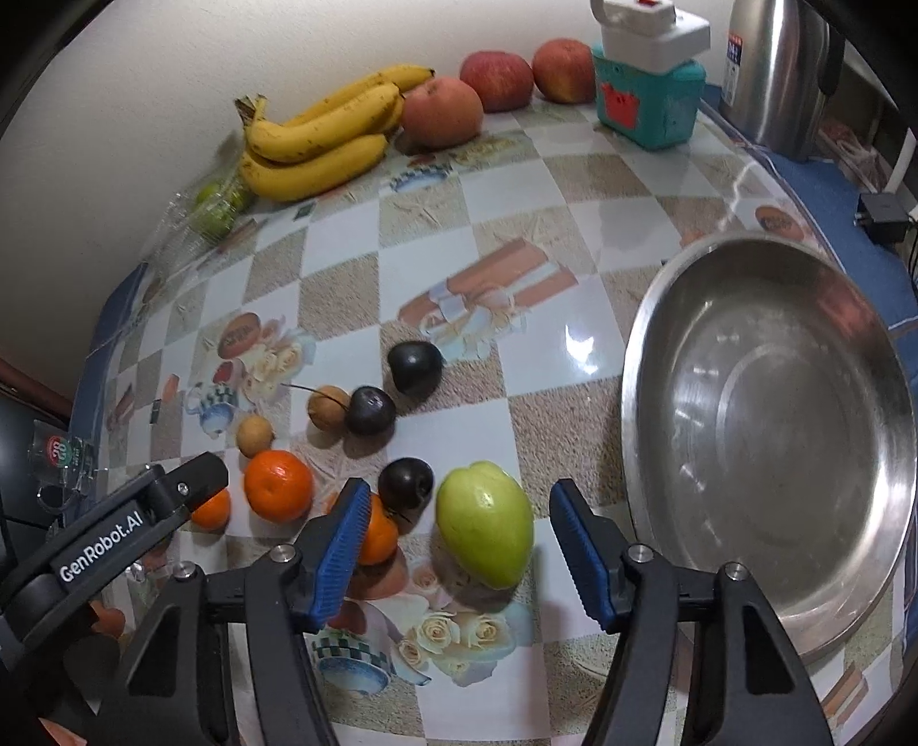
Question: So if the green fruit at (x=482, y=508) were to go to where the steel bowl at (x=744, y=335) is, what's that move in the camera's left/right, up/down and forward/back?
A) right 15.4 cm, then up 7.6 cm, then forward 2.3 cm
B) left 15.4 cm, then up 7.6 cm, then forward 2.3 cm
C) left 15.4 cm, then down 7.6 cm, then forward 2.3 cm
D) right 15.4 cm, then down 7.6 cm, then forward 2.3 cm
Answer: A

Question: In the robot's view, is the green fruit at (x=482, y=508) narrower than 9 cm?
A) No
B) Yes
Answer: B

